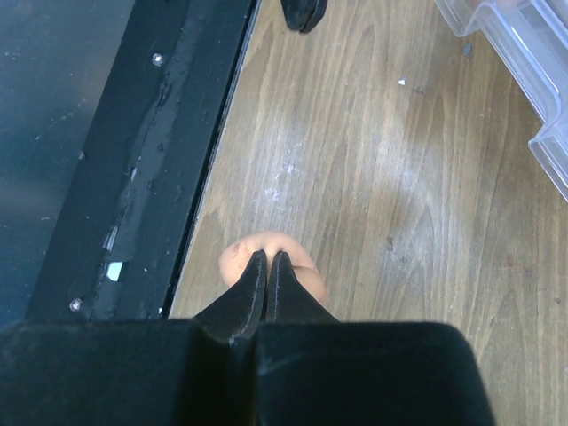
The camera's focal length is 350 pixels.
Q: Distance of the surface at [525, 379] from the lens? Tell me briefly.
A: 23.8 cm.
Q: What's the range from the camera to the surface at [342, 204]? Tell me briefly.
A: Its depth is about 28.4 cm.
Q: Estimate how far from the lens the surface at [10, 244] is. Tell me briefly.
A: 32.0 cm from the camera.
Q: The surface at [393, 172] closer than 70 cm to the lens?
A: yes
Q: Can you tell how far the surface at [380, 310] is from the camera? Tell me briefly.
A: Roughly 26.2 cm.
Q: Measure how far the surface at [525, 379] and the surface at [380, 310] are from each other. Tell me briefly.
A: 10.7 cm or so.
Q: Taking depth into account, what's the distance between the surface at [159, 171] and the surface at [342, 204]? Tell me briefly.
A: Close to 16.6 cm.
